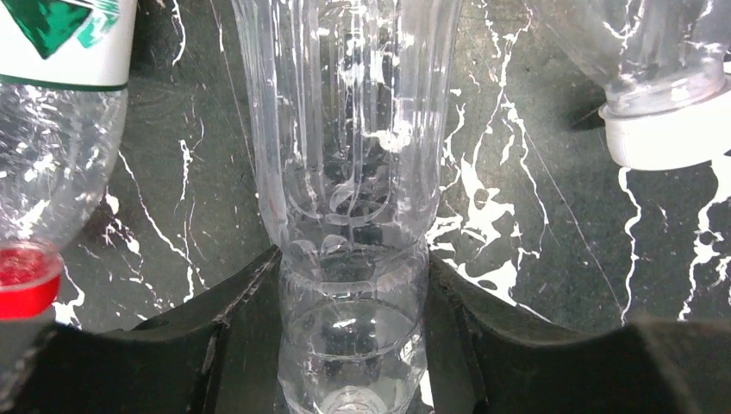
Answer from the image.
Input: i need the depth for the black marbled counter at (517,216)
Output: Depth: 0.16 meters.
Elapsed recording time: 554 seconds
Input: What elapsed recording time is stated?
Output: The stated elapsed recording time is 554 seconds.
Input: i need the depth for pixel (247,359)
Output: That's 0.09 meters.
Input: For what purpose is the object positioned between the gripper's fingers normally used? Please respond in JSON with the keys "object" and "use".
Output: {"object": "clear plastic bottle", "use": "holding liquids, such as drinks"}
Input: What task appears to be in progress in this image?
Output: The gripper appears to be grasping or releasing a clear plastic bottle on a dark, white-veined surface.
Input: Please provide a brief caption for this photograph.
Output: Gripper handling a clear plastic bottle
